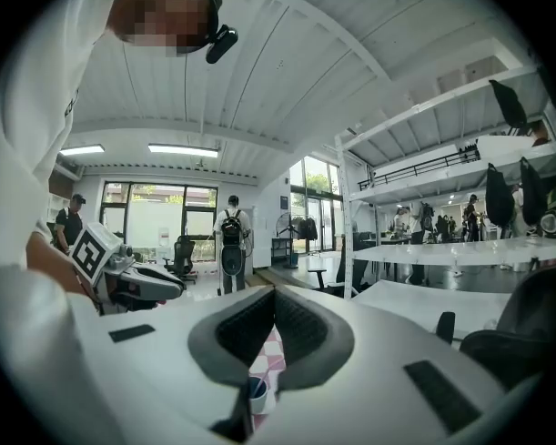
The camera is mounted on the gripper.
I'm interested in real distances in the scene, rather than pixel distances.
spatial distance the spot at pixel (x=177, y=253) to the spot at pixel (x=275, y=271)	2.15 meters
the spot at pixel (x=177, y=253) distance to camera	2.34 meters
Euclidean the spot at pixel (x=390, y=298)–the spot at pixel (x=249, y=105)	2.56 meters
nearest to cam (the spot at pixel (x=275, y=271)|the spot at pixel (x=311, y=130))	The spot at pixel (x=311, y=130)
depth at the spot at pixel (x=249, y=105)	1.48 meters
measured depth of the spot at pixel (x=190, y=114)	1.45 meters
